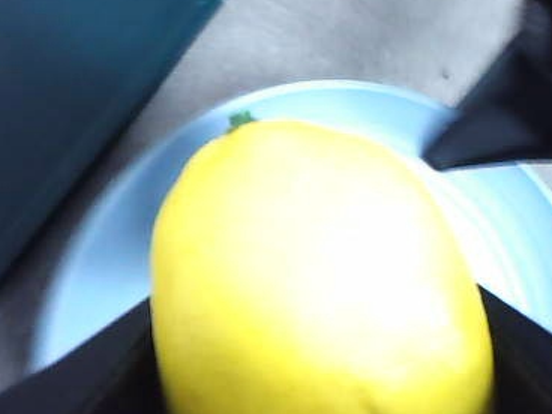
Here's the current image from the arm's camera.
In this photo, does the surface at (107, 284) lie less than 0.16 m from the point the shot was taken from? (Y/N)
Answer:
N
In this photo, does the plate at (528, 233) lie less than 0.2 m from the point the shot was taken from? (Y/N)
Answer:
N
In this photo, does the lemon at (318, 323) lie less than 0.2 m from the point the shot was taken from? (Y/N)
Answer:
Y
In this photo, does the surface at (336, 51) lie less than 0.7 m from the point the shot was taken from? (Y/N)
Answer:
Y
